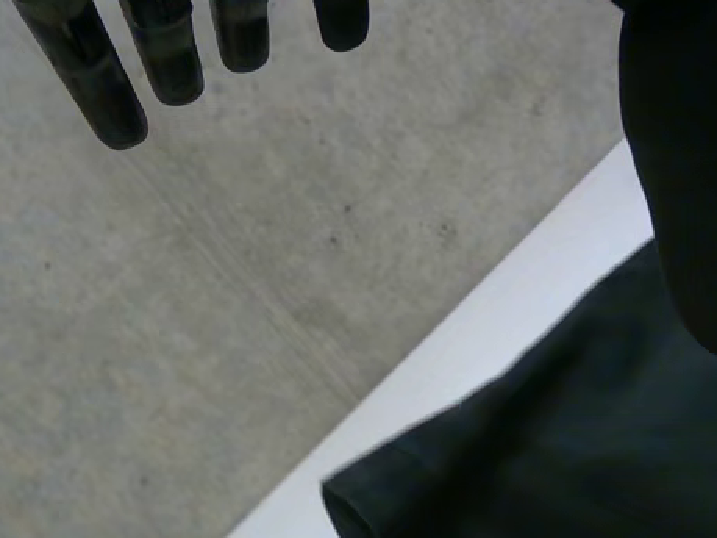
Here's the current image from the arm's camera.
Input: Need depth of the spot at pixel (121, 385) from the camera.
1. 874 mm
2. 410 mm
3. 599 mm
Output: 3
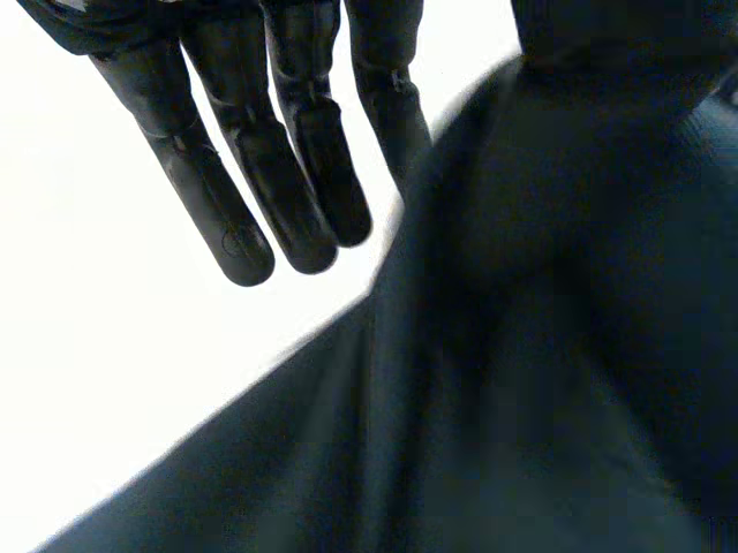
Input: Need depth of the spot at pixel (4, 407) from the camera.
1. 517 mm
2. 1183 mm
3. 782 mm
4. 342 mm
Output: 1
